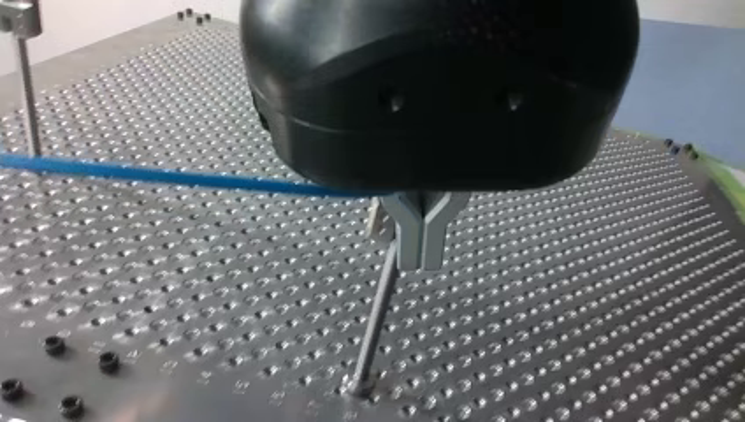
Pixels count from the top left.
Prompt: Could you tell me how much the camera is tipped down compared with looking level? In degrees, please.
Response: 31°

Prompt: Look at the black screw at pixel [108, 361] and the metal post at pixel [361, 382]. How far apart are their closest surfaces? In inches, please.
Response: 4.7 inches

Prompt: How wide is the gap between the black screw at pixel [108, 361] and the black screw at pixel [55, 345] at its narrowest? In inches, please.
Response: 0.8 inches

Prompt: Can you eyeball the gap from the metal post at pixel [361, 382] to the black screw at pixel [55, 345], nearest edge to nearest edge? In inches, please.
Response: 5.8 inches

